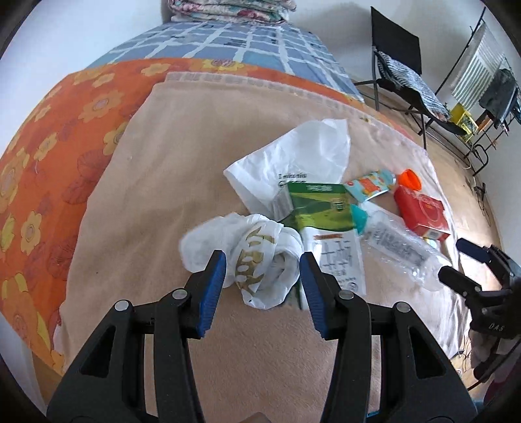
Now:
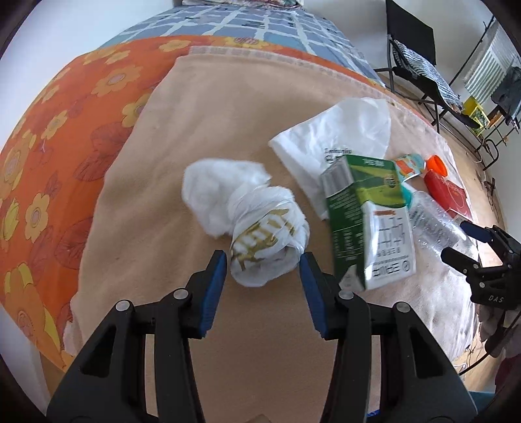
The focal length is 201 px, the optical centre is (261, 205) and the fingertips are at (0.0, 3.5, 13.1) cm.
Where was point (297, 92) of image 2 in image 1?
[262, 116]
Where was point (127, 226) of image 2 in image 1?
[106, 245]
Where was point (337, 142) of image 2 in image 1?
[292, 166]
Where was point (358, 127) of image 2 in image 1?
[316, 149]
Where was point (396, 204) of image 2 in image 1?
[343, 228]
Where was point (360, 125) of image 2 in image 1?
[319, 147]
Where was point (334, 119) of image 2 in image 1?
[291, 144]
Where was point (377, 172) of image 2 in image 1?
[323, 197]
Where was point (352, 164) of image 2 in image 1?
[293, 192]
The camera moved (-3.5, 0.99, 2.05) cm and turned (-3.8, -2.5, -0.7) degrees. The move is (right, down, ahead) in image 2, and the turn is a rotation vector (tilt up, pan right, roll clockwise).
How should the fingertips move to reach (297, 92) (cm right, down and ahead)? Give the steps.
Match in image 1: (262, 116)
Lens distortion: too large to triangulate
Estimated depth ≈ 24.2 cm
Right of the camera ≈ 5.0 cm
Down from the camera ≈ -15.5 cm
From the fingertips = (right, down, depth) - fingertips = (5.0, -15.5, 24.2) - (0.0, 3.5, 13.1) = (5.0, -19.0, 11.1) cm
Is that point where the fingertips would close? no
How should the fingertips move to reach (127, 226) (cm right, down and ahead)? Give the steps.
Match in image 1: (106, 245)
Lens distortion: too large to triangulate
Estimated depth ≈ 13.6 cm
Right of the camera ≈ -10.8 cm
Down from the camera ≈ 1.7 cm
From the fingertips = (right, down, depth) - fingertips = (-10.8, 1.7, 13.6) - (0.0, 3.5, 13.1) = (-10.8, -1.8, 0.5) cm
Is that point where the fingertips would close? no
